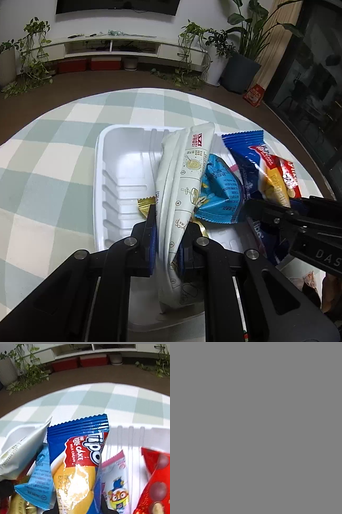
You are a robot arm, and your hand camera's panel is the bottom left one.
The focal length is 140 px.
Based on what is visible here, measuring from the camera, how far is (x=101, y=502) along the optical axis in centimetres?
9.6

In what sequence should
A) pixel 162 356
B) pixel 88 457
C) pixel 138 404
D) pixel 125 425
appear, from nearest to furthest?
pixel 88 457, pixel 125 425, pixel 138 404, pixel 162 356

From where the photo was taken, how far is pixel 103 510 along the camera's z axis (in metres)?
0.085

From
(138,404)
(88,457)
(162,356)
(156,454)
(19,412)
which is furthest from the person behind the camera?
(162,356)

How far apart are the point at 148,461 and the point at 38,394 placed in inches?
61.06

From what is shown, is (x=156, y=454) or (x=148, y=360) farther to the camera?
(x=148, y=360)

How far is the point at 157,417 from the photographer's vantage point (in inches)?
8.92

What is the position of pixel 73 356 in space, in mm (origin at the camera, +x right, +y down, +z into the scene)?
(-129, -964, 1721)

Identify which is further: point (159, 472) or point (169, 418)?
point (169, 418)

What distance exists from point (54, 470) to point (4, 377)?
7.165ft

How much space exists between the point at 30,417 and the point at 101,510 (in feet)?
0.913

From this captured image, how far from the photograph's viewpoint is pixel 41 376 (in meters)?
1.761

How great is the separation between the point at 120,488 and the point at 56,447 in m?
0.083

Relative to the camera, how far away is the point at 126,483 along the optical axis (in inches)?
5.83

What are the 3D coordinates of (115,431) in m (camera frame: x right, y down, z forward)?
(0.041, 0.003, 0.190)

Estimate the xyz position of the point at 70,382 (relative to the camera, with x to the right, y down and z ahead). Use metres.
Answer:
(-0.152, -0.514, 1.535)

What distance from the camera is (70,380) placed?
5.256 feet

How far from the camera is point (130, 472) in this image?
0.166 metres

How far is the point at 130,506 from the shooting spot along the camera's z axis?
0.131m

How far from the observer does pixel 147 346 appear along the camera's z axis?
131.5 cm

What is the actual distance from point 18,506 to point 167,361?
1.813 m

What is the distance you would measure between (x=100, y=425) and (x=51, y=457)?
48 millimetres

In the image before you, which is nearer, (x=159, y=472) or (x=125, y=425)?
(x=159, y=472)
